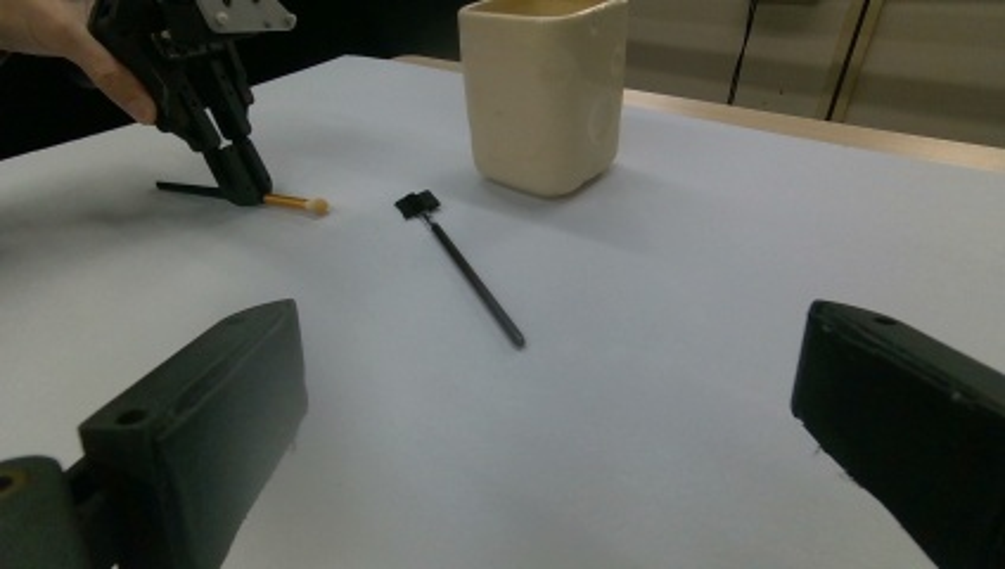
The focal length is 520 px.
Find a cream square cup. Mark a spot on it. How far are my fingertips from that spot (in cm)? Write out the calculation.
Where the fingertips would meet: at (542, 313), depth: about 11.2 cm
Cream square cup: at (541, 46), depth: about 27.4 cm
Ahead = object depth - fingertip depth = 27.4 - 11.2 = 16.2 cm
Right of the fingertips: about 1.3 cm
Down from the fingertips: about -13.3 cm
Total distance = sqrt(ahead^2 + right^2 + down^2) = sqrt(16.2^2 + 1.3^2 + (-13.3)^2) = 21.0 cm
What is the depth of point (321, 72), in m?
0.62
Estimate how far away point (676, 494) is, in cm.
17.4
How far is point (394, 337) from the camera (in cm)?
24.4
